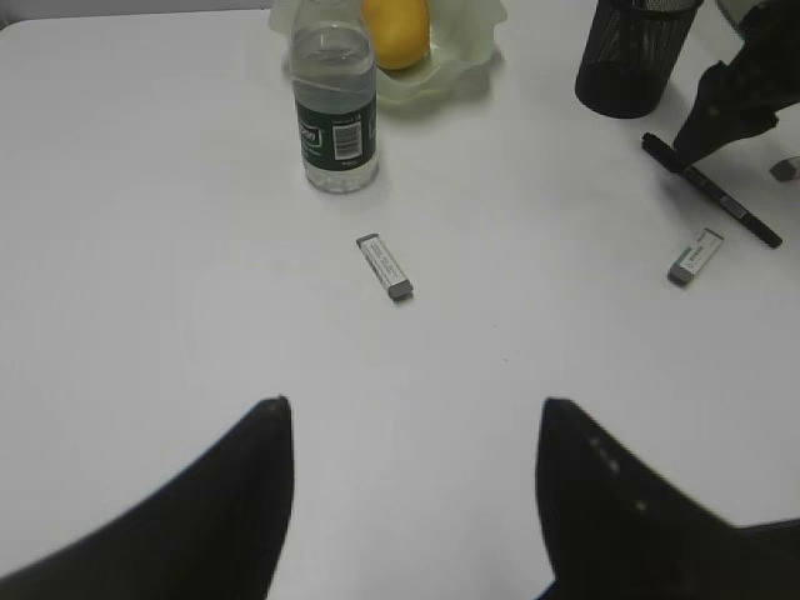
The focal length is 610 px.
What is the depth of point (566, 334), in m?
0.407
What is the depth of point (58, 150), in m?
0.509
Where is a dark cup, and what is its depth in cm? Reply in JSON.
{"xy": [638, 36], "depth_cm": 49.3}
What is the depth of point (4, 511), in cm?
32.9
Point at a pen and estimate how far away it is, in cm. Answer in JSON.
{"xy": [654, 146], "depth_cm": 51.7}
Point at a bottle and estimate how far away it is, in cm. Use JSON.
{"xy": [331, 44], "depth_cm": 40.1}
